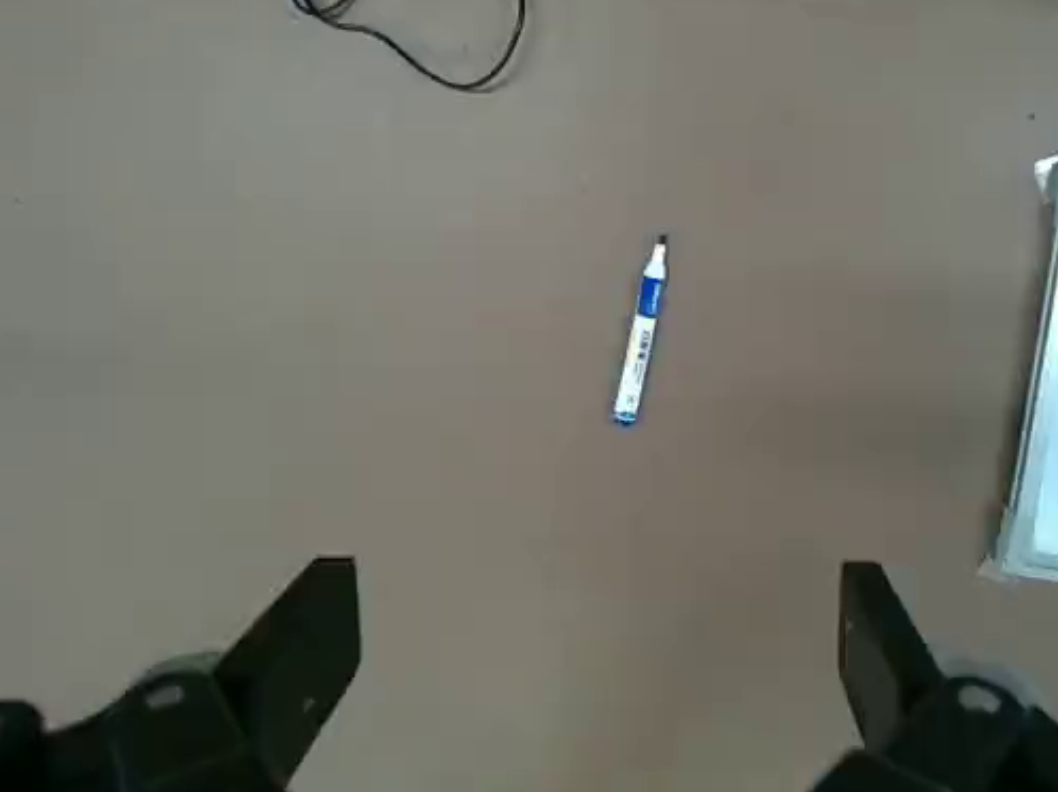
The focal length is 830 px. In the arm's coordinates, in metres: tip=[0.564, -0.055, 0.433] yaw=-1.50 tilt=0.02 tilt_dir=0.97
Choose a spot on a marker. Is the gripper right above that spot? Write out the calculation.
Marker: pixel (655, 272)
Spot straight below the gripper: (656, 310)
Error right in the image ≈ 0.000 m
Error up in the image ≈ 0.026 m
Image right, in the arm's axes = (cos(yaw), sin(yaw)) = (cos(-1.50), sin(-1.50)) = (0.071, -0.997)
Image up, in the arm's axes = (-sin(yaw), cos(yaw)) = (0.997, 0.071)
Move = error right × image right + error up × image up = 0.000 × (0.071, -0.997) + 0.026 × (0.997, 0.071) = (0.026, 0.002) m
Target = tip + move = (0.564, -0.055) + (0.026, 0.002) = (0.590, -0.053) m
Distance to move = √(0.026² + 0.002²) = 0.026 m
Lined up (within 0.02 m)? 0.026 ≥ 0.02, so no
